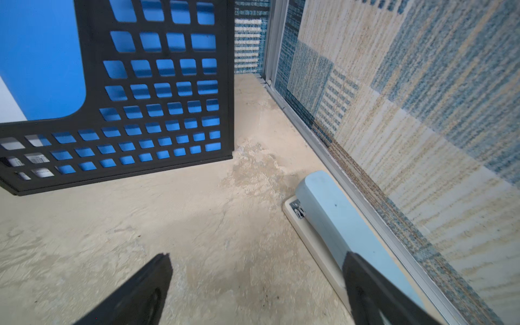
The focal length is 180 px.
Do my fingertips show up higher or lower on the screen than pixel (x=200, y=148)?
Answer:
lower
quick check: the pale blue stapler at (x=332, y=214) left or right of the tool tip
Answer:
right
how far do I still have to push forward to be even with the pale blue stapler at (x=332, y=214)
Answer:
79 millimetres
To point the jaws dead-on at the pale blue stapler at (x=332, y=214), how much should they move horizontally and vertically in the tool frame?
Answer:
74 millimetres to the right and 38 millimetres down
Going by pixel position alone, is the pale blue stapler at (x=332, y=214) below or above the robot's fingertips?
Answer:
above
